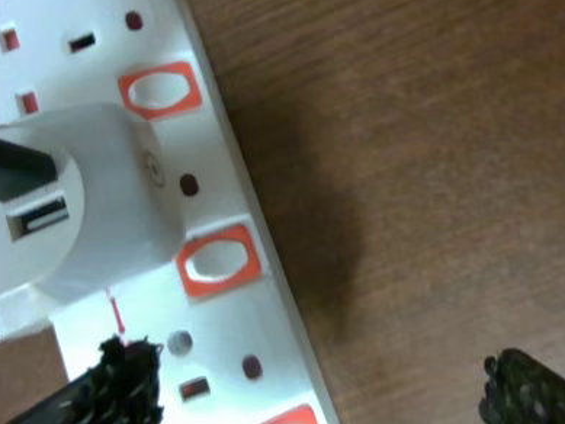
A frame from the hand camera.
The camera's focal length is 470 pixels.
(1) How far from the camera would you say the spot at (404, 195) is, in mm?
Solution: Maybe 153 mm.
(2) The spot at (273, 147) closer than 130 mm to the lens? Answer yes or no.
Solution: no
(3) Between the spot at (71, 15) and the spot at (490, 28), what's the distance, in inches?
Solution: That's roughly 5.4 in.
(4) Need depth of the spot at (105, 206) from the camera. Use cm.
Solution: That's 10.9 cm.
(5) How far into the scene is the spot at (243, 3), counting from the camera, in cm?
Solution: Approximately 17.0 cm.
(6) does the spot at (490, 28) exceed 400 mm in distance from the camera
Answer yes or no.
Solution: no
